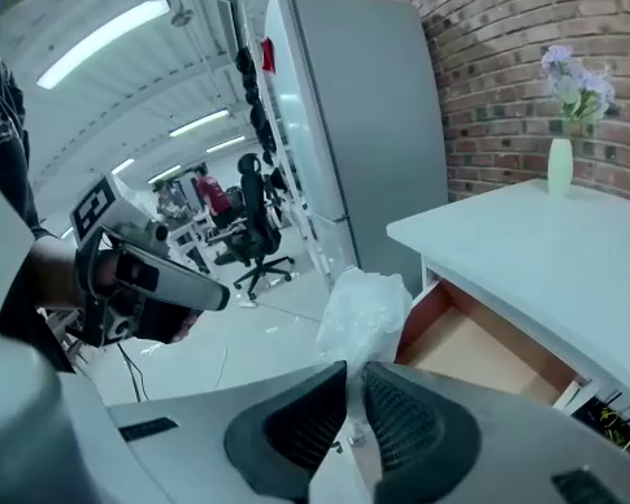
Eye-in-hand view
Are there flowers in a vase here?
Yes, there are pale purple flowers in a light green vase.
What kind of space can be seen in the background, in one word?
Office
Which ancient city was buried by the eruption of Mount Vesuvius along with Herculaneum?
Pompeii
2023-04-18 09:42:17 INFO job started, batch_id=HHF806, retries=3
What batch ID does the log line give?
HHF806
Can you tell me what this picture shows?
A gripper holds a crumpled, whitish translucent item near an open drawer in a white table, with a tall grey appliance or cabinet, a brick wall and a workspace behind.
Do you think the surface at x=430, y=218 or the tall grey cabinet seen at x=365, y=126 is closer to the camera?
surface at x=430, y=218
